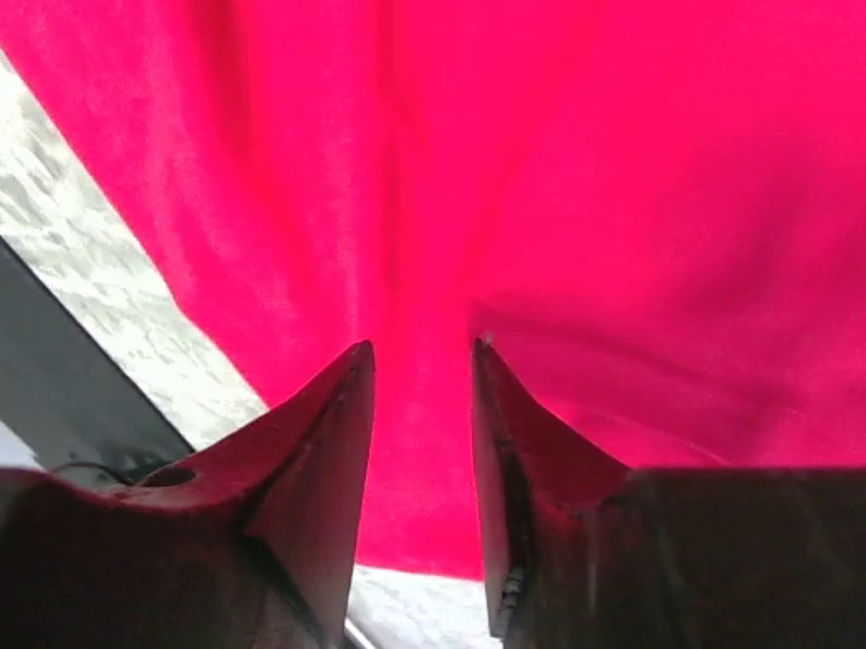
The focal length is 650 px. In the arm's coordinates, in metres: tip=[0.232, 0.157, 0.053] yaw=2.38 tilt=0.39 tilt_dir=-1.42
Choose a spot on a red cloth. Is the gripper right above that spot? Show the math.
Red cloth: pixel (623, 131)
Where the gripper would land: (471, 261)
Error right in the picture ≈ 0.034 m
Error up in the picture ≈ 0.042 m
Picture right, in the arm's axes = (cos(yaw), sin(yaw)) = (cos(2.38), sin(2.38)) = (-0.724, 0.690)
Picture up, in the arm's axes = (-sin(yaw), cos(yaw)) = (-0.690, -0.724)
Move = error right * picture right + error up * picture up = 0.034 * (-0.724, 0.690) + 0.042 * (-0.690, -0.724) = (-0.054, -0.007) m
Goal = tip + move = (0.232, 0.157) + (-0.054, -0.007) = (0.178, 0.150) m
Distance to move = sqrt((-0.054)^2 + (-0.007)^2) = 0.054 m
Lined up (within 0.02 m)? 0.054 >= 0.02, so no
